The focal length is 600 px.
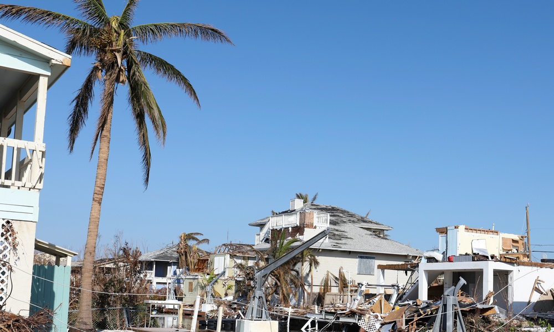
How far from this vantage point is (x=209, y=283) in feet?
126

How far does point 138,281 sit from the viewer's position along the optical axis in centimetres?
2800

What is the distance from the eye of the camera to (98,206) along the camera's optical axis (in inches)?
849

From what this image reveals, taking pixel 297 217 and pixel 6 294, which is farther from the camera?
pixel 297 217

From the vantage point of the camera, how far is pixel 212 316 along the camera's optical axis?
30906 millimetres

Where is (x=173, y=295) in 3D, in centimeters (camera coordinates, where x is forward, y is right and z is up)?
(3591, -622, -782)

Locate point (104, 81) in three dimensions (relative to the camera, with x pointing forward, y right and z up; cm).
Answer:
(2211, -639, 313)

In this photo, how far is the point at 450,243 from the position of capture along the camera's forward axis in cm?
3231

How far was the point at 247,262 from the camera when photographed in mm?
42469

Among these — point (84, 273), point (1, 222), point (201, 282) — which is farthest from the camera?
point (201, 282)

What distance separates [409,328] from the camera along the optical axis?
24.9m

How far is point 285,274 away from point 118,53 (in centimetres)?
2096

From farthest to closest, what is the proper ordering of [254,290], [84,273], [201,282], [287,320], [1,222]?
[201,282]
[287,320]
[254,290]
[84,273]
[1,222]

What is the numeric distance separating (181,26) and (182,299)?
76.5ft

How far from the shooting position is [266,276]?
25.9 metres

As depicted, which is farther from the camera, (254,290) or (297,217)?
(297,217)

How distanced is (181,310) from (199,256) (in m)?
26.4

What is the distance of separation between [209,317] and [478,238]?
1505 cm

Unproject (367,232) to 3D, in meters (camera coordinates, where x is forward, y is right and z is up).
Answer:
(48.25, 7.28, -5.40)

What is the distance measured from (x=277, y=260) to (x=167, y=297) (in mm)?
12146

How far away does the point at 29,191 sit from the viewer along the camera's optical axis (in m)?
12.4

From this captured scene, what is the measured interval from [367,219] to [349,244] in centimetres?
1026

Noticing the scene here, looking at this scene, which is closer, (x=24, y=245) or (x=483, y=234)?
(x=24, y=245)
